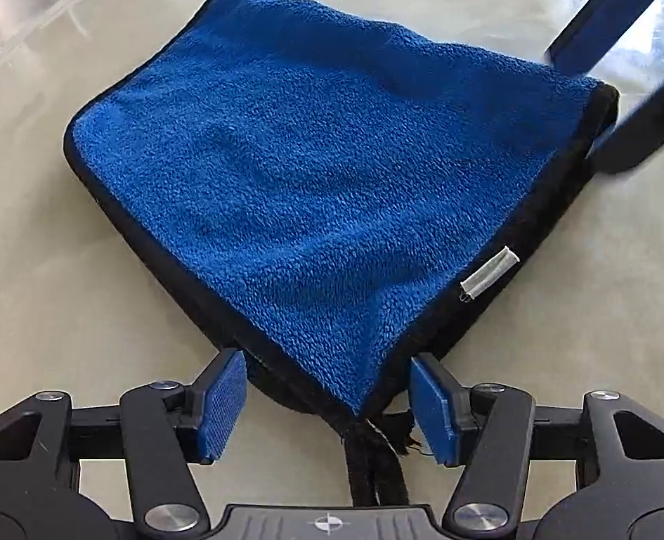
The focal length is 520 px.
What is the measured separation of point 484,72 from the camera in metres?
0.22

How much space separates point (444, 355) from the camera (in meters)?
0.19

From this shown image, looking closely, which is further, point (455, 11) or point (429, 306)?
point (455, 11)

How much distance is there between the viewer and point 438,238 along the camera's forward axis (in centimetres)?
19.4

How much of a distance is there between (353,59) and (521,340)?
0.557 ft

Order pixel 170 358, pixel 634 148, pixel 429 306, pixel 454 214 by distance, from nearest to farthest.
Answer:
pixel 634 148, pixel 429 306, pixel 454 214, pixel 170 358

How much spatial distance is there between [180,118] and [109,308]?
115mm

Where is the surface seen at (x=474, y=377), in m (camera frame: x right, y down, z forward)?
(0.052, 0.040, 0.186)

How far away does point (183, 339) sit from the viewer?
0.23 metres

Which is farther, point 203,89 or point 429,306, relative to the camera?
point 203,89

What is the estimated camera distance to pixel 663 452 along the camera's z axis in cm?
7.2

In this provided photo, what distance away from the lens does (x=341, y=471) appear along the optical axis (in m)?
0.18

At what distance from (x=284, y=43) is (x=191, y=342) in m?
0.18

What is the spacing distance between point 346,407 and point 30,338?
19.1 cm

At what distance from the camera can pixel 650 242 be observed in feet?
0.63

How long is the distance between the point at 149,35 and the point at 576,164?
369 millimetres

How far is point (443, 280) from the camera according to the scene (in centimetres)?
18.4

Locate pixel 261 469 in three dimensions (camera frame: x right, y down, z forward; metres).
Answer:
(-0.026, 0.075, 0.188)

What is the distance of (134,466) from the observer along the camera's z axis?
0.07m

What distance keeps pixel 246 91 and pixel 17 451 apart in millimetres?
246

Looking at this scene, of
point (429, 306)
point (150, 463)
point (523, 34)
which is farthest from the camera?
point (523, 34)

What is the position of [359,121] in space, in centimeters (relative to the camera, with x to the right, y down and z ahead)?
(1.3, -7.1, 24.4)
